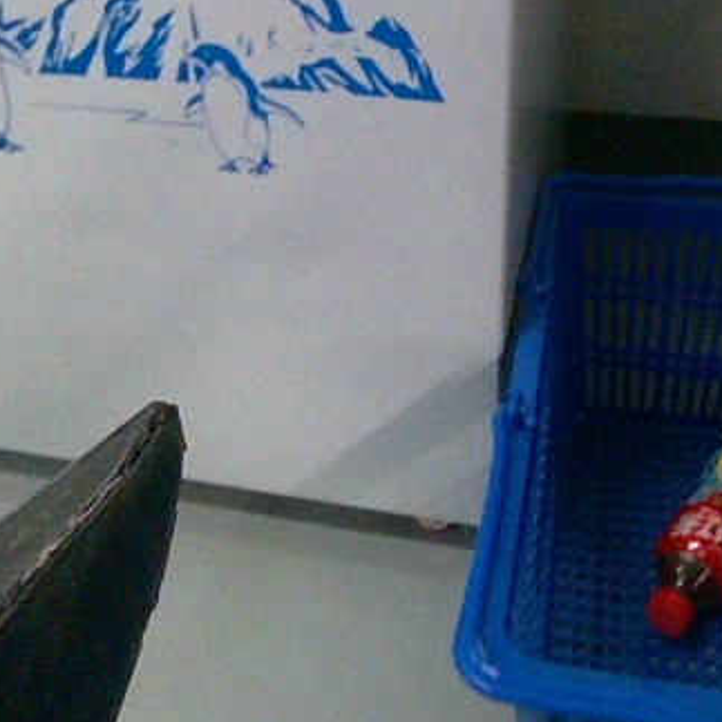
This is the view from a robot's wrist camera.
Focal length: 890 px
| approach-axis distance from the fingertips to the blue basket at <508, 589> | 217 millimeters |
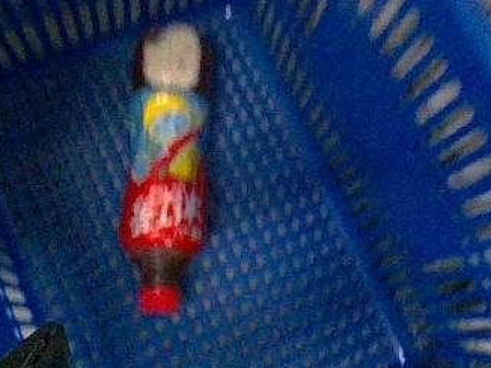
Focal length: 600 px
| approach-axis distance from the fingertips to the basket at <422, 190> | 271 millimeters |
